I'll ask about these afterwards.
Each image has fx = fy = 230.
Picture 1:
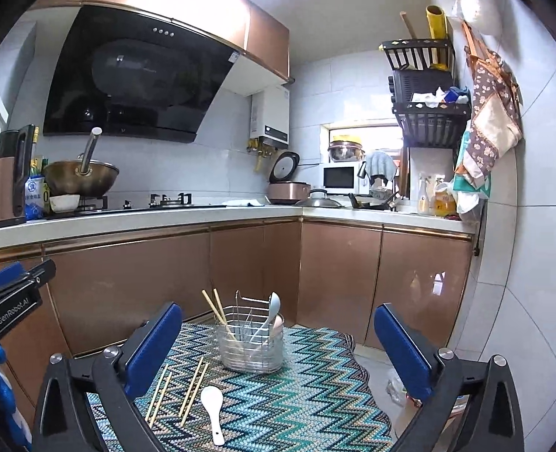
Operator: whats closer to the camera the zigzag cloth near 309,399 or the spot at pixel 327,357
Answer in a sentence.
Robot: The zigzag cloth near 309,399 sits closer.
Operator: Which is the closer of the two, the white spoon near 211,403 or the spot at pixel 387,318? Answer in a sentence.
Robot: The spot at pixel 387,318 is in front.
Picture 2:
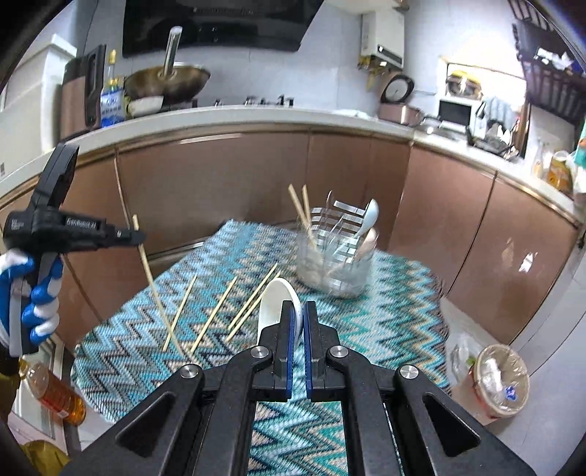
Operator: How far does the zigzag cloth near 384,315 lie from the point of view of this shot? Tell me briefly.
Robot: Roughly 38.6 centimetres from the viewpoint.
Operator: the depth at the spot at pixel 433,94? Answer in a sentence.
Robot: It's about 110.3 centimetres away.
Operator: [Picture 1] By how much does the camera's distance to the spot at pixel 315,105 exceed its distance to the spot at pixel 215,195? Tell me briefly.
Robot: About 28.8 centimetres.
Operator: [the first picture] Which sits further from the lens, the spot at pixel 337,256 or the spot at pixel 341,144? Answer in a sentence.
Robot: The spot at pixel 341,144 is the more distant one.
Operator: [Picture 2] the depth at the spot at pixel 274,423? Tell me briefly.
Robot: 21.9 centimetres.
